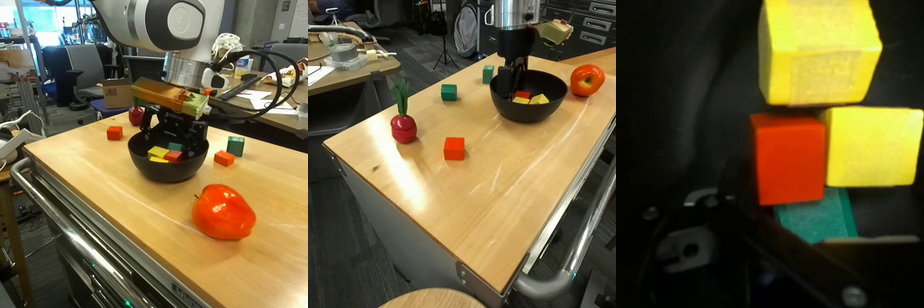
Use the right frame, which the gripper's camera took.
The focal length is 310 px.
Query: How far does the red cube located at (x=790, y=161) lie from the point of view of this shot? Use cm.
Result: 12.9
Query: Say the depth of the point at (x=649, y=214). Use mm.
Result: 104
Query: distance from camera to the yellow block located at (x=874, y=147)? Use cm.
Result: 13.0
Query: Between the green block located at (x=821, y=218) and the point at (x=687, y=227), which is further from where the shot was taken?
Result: green block located at (x=821, y=218)
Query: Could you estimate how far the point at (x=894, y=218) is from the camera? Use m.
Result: 0.164
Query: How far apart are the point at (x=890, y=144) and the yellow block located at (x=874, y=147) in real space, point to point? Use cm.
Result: 0.7
